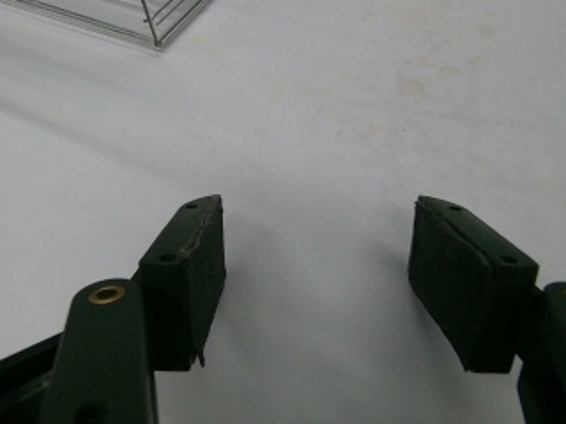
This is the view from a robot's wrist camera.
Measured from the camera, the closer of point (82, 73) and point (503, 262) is point (503, 262).
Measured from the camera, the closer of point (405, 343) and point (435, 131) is point (405, 343).
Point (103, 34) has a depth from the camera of 17.4 cm.
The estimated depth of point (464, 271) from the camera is 7.4 cm.
